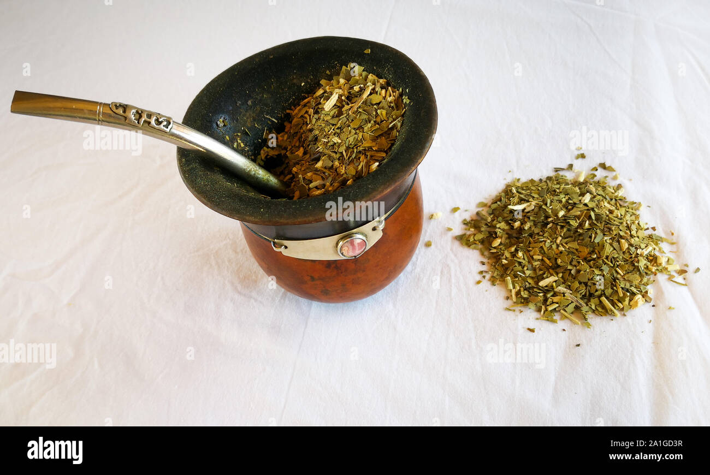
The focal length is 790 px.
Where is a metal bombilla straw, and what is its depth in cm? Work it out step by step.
Pixel: (151, 129)
Edge pixels: (16, 91), (287, 186)
Apparent span = √((287 − 16)² + (186 − 91)²) = 287 px
Real span ≈ 10.4 cm
Depth = focal length × real span ÷ apparent span = 790 × 10.4 ÷ 287 = 28.6 cm
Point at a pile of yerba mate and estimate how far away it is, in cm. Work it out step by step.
Pixel: (568, 246)
Edge pixels: (464, 221), (696, 269)
Apparent span = √((696 − 464)² + (269 − 221)²) = 237 px
Real span ≈ 10.7 cm
Depth = focal length × real span ÷ apparent span = 790 × 10.7 ÷ 237 = 35.7 cm
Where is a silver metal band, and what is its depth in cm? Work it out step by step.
Pixel: (336, 241)
Edge pixels: (273, 249), (408, 195)
Apparent span = √((408 − 273)² + (249 − 195)²) = 145 px
Real span ≈ 5.7 cm
Depth = focal length × real span ÷ apparent span = 790 × 5.7 ÷ 145 = 31.1 cm
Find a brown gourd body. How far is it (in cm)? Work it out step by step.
Pixel: (348, 269)
Edge pixels: (277, 281), (419, 238)
Apparent span = √((419 − 277)² + (281 − 238)²) = 148 px
Real span ≈ 6.2 cm
Depth = focal length × real span ÷ apparent span = 790 × 6.2 ÷ 148 = 33.1 cm
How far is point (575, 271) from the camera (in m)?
0.35
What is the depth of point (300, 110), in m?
0.34
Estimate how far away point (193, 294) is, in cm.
38.0
